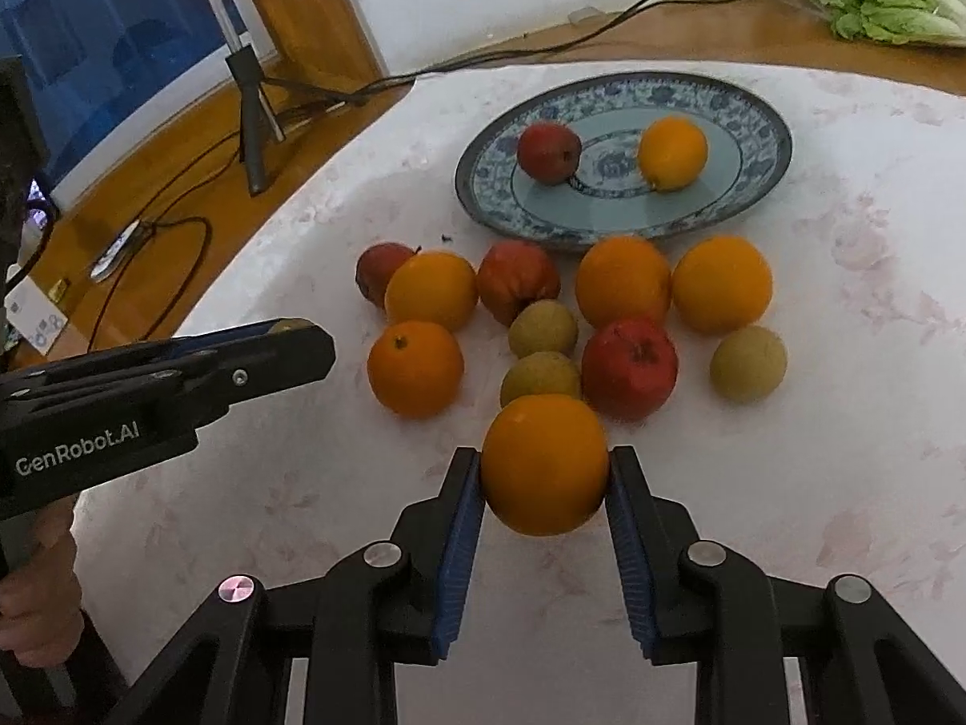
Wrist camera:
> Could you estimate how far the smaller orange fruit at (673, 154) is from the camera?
roughly 20.5 cm
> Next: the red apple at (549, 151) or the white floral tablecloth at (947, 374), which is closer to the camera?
the white floral tablecloth
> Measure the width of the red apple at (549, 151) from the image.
roughly 3.2 cm
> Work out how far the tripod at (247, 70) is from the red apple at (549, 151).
roughly 37.4 cm
